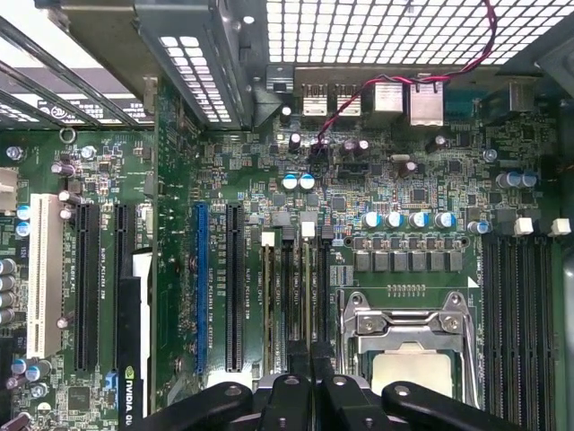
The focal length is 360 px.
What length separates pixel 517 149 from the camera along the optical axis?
0.204 meters

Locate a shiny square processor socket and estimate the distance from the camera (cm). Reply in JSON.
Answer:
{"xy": [409, 346], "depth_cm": 19.2}

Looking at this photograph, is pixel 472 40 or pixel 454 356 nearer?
pixel 472 40

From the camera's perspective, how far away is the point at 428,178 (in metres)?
0.203

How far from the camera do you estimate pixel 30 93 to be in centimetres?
15.4

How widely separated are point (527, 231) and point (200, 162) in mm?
180

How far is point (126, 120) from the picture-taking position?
0.188 meters

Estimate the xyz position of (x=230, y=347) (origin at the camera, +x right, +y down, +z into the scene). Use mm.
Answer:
(-30, 69, 192)

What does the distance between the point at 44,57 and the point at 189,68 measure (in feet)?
0.160

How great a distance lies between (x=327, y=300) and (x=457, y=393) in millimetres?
90

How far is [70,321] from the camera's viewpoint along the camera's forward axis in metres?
0.188

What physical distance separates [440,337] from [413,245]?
52 millimetres

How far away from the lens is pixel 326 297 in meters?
0.196

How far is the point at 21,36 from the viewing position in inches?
4.24

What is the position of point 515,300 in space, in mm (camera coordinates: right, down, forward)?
(130, 45, 199)

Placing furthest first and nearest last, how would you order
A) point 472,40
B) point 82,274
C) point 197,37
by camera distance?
point 82,274, point 472,40, point 197,37

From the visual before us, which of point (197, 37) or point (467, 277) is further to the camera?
point (467, 277)

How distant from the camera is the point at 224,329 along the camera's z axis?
0.198 m
